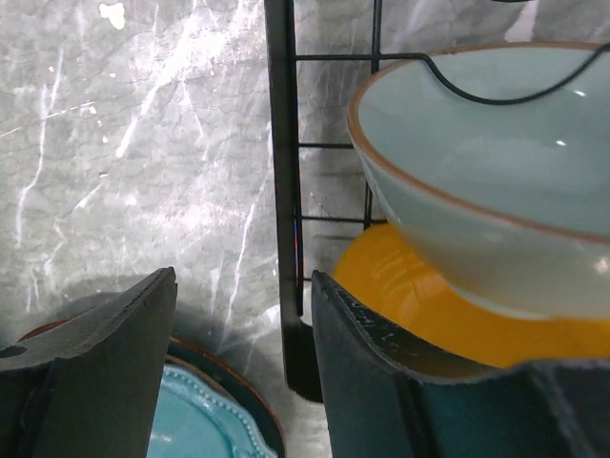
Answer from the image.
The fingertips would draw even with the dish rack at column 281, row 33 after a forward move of ten centimetres.
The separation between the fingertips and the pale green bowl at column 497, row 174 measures ten centimetres.
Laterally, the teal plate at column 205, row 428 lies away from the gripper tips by three centimetres to the left.
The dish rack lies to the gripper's right.
